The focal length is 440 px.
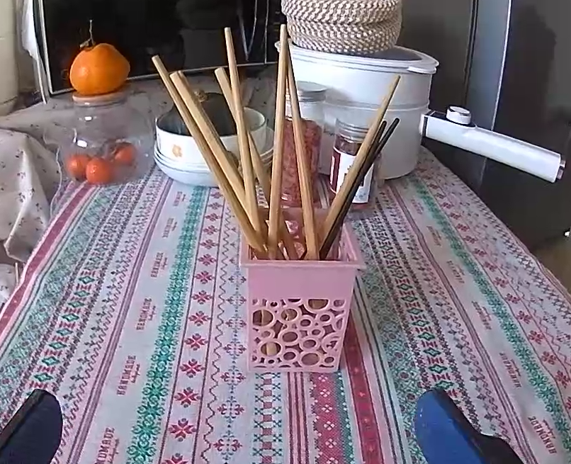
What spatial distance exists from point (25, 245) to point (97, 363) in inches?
18.19

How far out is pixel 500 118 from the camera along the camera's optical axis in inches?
26.31

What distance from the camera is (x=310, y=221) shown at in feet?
0.974

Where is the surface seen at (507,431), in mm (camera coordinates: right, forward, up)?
(168, 268, -140)

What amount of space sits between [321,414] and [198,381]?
9.3 centimetres

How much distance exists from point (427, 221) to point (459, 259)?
0.279ft

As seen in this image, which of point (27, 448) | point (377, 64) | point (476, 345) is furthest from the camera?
point (377, 64)

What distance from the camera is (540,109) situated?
2.438 feet

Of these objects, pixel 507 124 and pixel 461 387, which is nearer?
pixel 461 387

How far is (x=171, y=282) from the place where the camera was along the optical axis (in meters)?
0.403

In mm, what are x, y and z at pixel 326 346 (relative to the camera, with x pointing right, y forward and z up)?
(30, 304, -81)

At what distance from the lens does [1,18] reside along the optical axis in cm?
54.4

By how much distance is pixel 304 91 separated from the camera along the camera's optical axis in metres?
0.481

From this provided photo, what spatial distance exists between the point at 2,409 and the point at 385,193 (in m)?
0.521

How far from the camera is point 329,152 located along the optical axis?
1.727 ft

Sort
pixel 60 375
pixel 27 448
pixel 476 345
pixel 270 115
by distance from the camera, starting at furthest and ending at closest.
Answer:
pixel 270 115 > pixel 476 345 > pixel 60 375 > pixel 27 448

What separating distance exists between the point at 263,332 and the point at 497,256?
1.078ft

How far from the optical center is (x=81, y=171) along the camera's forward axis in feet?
1.870

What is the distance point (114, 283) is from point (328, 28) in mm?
388

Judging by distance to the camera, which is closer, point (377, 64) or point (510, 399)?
point (510, 399)

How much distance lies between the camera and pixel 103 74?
508 millimetres

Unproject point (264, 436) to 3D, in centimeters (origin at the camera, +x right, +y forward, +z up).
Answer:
(-1.2, 26.4, -13.3)
